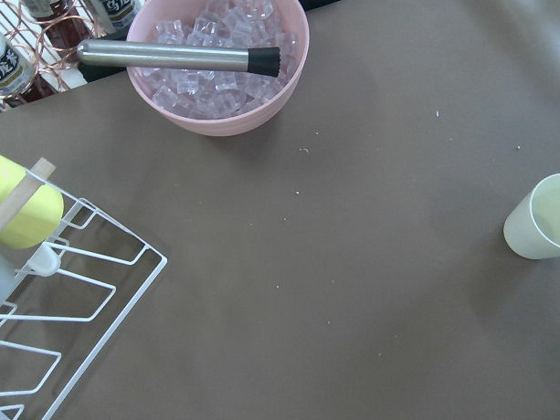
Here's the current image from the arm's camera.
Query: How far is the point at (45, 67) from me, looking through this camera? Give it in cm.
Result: ~57.5 cm
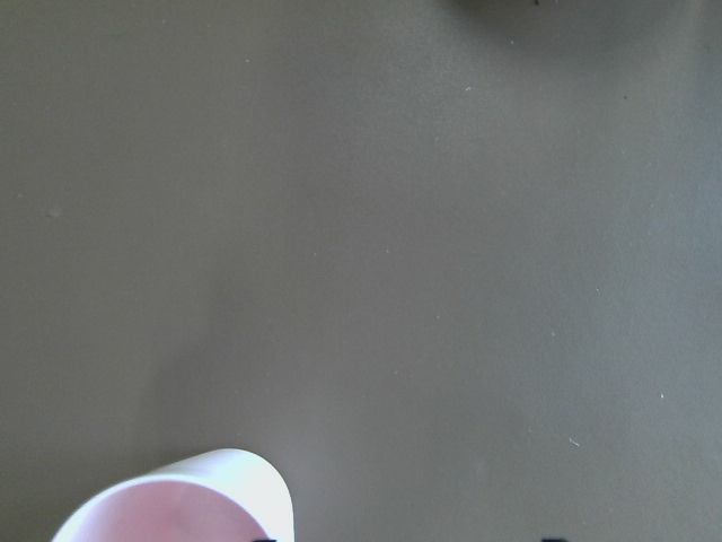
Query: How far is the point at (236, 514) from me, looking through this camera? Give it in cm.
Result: ~23.4 cm
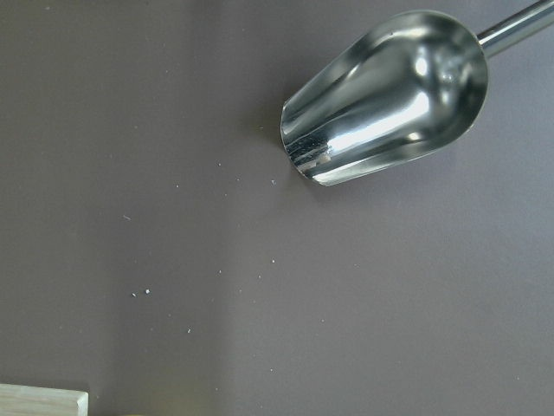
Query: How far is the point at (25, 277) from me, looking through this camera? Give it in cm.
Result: ~31.9 cm
